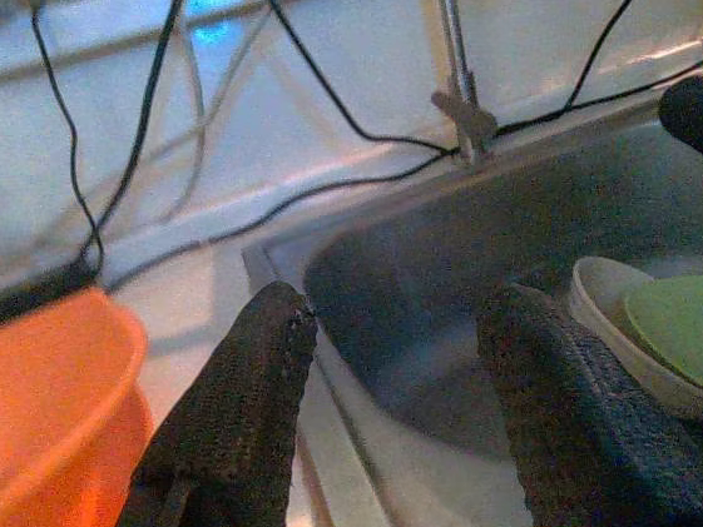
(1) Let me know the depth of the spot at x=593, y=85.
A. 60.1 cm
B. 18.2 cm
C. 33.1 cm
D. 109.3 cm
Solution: A
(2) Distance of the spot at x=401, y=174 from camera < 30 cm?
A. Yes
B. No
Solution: B
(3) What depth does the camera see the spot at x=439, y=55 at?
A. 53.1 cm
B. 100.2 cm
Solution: A
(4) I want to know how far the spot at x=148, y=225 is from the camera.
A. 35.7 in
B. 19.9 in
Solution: B
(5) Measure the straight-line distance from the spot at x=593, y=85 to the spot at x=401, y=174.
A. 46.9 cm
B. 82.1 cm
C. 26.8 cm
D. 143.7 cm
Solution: C
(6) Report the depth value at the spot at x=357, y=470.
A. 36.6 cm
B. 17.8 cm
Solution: B
